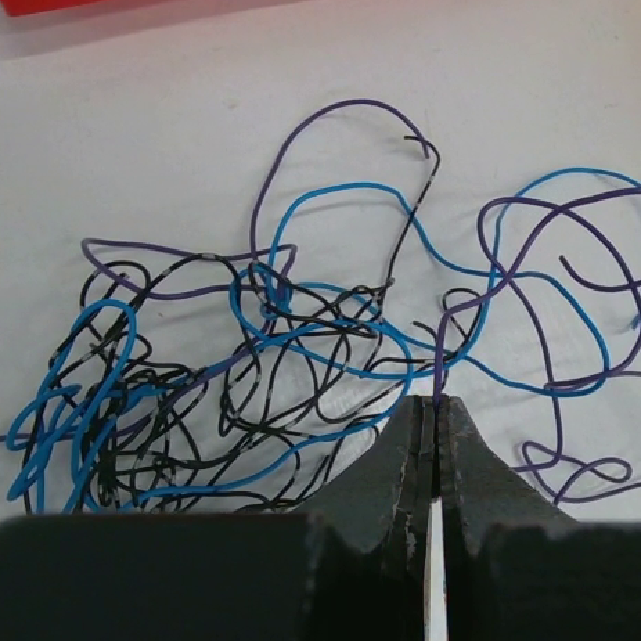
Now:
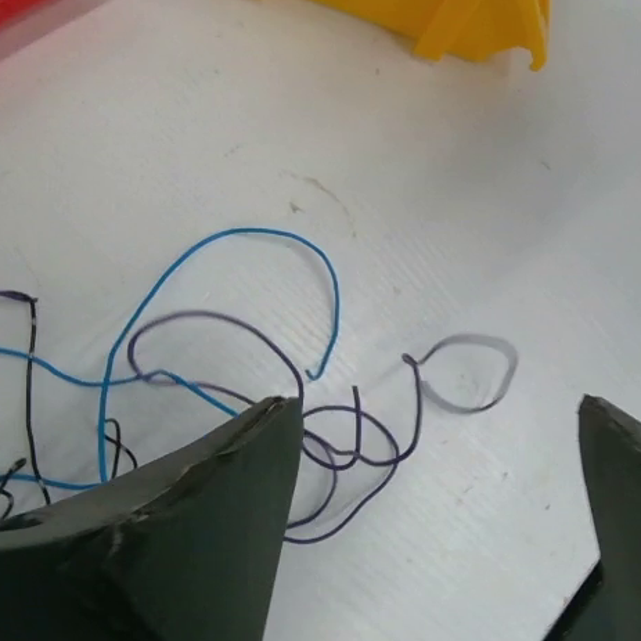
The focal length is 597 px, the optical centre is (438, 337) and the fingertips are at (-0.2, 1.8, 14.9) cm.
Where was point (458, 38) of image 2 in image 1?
out of view
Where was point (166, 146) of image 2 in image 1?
[562, 80]
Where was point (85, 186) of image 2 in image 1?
[492, 86]
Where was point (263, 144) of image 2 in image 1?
[636, 111]
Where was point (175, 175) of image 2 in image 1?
[562, 106]
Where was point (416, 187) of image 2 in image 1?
out of view
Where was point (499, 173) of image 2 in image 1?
out of view
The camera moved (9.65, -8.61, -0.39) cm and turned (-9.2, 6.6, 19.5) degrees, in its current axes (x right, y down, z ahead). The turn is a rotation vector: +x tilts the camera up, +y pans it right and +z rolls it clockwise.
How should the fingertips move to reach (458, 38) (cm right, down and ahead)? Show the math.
Same point in image 1: out of view, so can't triangulate
Depth by eye ≈ 30.1 cm
Right of the camera ≈ 1.1 cm
Down from the camera ≈ -15.3 cm
Offset = (right, down, depth) - fingertips = (1.1, -15.3, 30.1) - (-0.2, 1.8, 14.9) = (1.3, -17.1, 15.2) cm
Would closing now pinch that exact spot? no
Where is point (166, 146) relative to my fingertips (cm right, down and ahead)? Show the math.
Same point in image 1: (562, 80)
Lens distortion: small
Corrected for the turn = (562, 80) rotated by (9.2, -6.6, -19.5) degrees = (384, -57)
Disparity in x = 384 - 166 = 218 px
Pixels from centre = 384 - 438 = -54 px
Depth = (focal length × move right - pixels from centre × move ahead) / disparity = (597 × 9.65 - (-54) × (-0.39)) / 218 = (5761.05 - 21.06) / 218 = 5739.99 / 218 = 26.3 cm
Right of the camera = (x - centre x) × depth / focal length = (166 - 438) × 26.3 / 597 = -12.0 cm
Down from the camera = (y - centre y) × depth / focal length = (146 - 337) × 26.3 / 597 = -8.4 cm
Offset = (right, down, depth) - fingertips = (-12.0, -8.4, 26.3) - (-0.2, 1.8, 14.9) = (-11.8, -10.2, 11.4) cm
Would closing now pinch that exact spot? no
